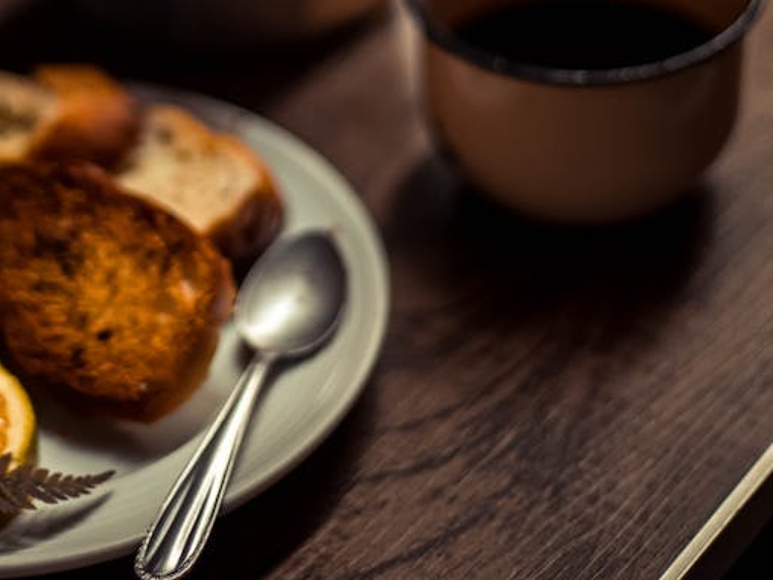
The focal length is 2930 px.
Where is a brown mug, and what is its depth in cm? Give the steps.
Pixel: (582, 46)
Edge pixels: (425, 79), (760, 8)
Apparent span = √((760 - 425)² + (79 - 8)²) = 342 px
Physical span ≈ 8.3 cm
Depth = focal length × physical span / apparent span = 2930 × 8.3 / 342 = 71.1 cm
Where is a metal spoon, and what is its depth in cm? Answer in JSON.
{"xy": [273, 334], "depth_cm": 66.6}
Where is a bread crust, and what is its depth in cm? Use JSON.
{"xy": [85, 286], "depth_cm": 66.2}
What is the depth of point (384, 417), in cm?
66.8
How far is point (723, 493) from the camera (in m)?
0.640
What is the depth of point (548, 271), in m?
0.705
